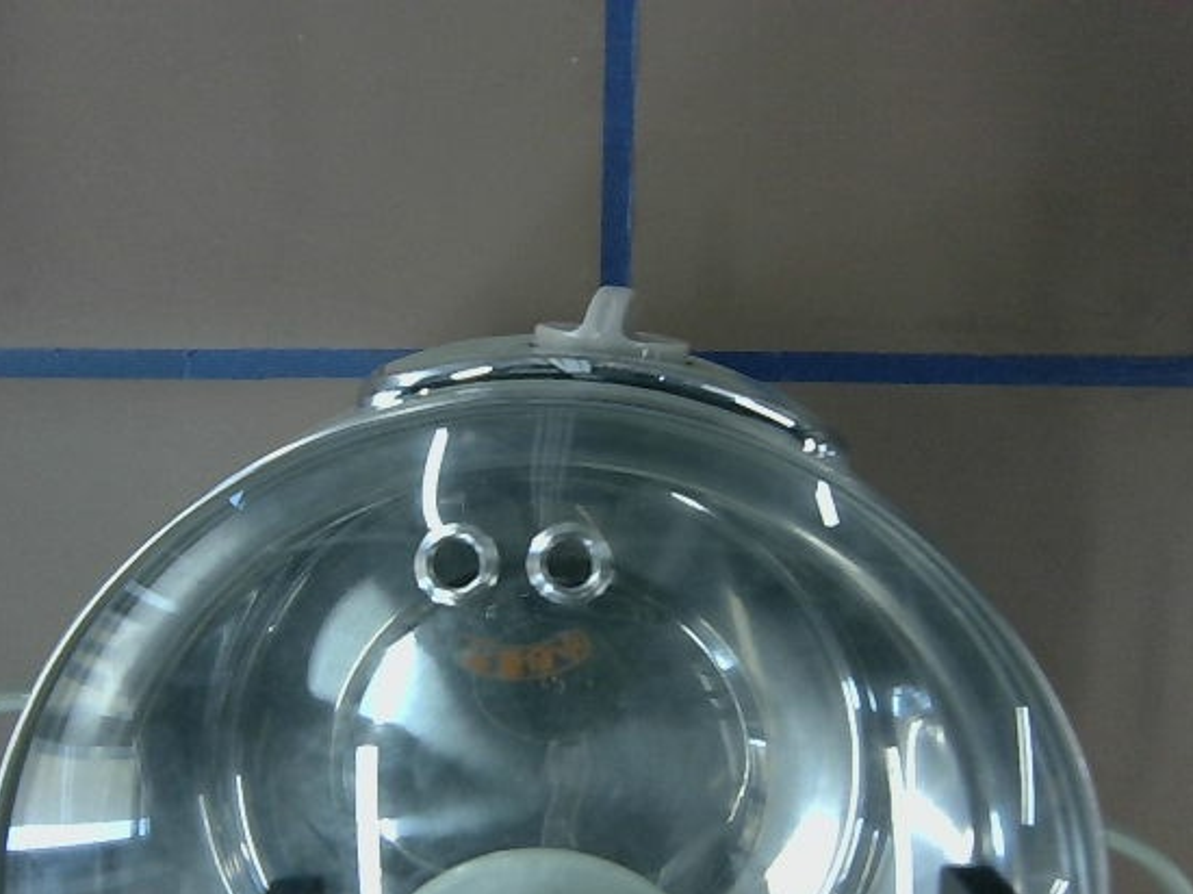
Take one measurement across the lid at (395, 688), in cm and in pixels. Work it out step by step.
Real size ≈ 21.7 cm
Edge pixels: (38, 690), (1047, 685)
Size in the image = √((1047 - 38)² + (690 - 685)²) = 1009 px
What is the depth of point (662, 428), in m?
0.213
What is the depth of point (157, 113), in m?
0.328
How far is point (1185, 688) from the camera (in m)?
0.350
